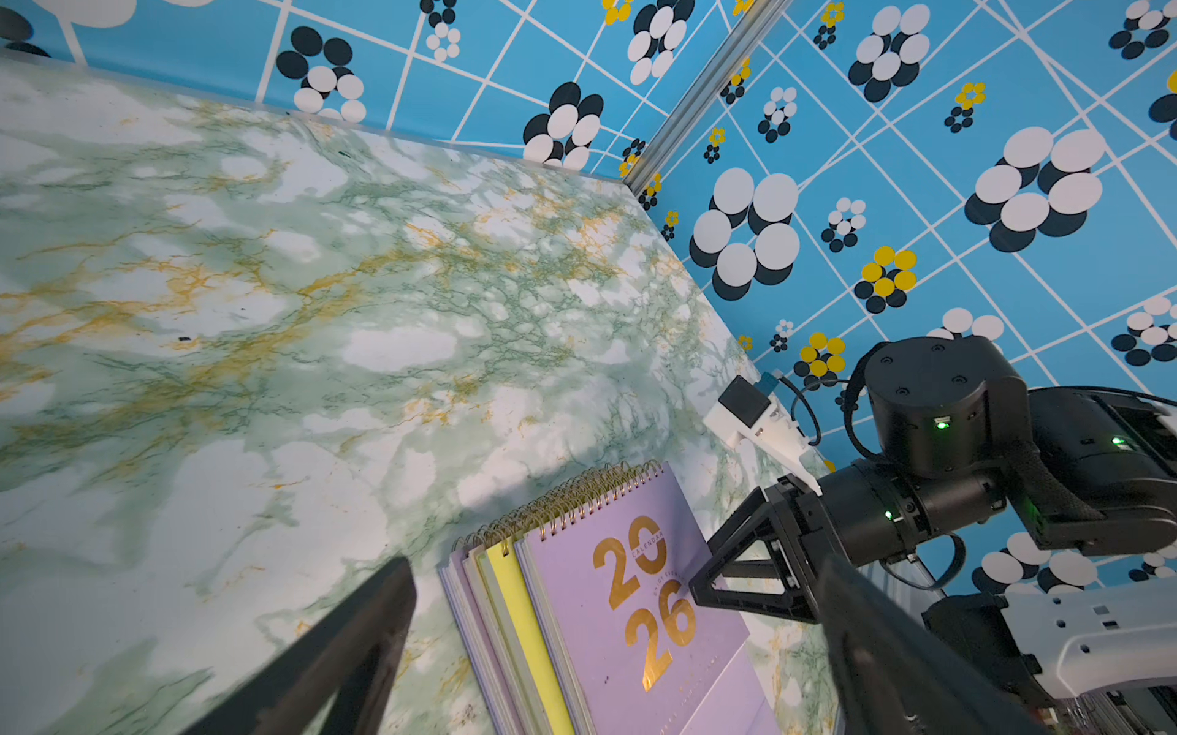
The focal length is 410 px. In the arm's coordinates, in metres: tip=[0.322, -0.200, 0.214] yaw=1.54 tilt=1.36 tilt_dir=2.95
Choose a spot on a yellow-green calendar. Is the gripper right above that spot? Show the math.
Yellow-green calendar: pixel (520, 612)
Going straight down, the gripper lands at: (368, 712)
Error right in the image ≈ 0.054 m
Error up in the image ≈ 0.041 m
Image right, in the arm's axes = (cos(yaw), sin(yaw)) = (cos(1.54), sin(1.54)) = (0.031, 1.000)
Image up, in the arm's axes = (-sin(yaw), cos(yaw)) = (-1.000, 0.031)
Move = error right × image right + error up × image up = 0.054 × (0.031, 1.000) + 0.041 × (-1.000, 0.031) = (-0.039, 0.055) m
New position = tip + move = (0.322, -0.200) + (-0.039, 0.055) = (0.283, -0.145) m
Length of the move = √((-0.039)² + 0.055²) = 0.067 m
Lined up (within 0.02 m)? 0.067 ≥ 0.02, so no
